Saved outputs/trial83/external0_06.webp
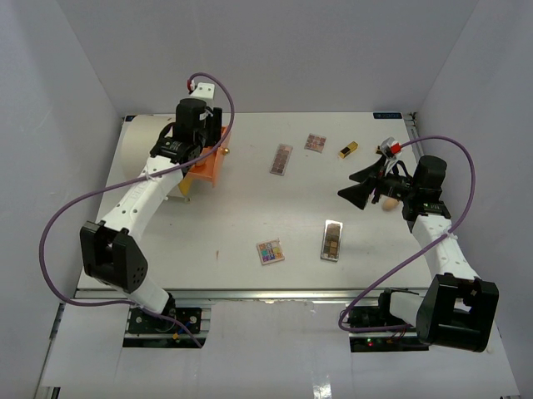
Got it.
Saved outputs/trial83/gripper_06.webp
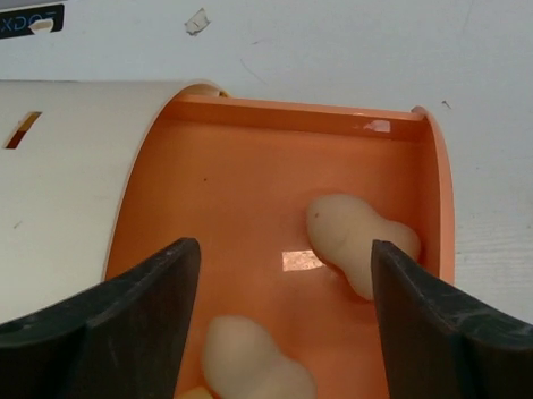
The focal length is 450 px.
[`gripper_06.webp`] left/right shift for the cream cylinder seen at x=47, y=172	left by 9 centimeters
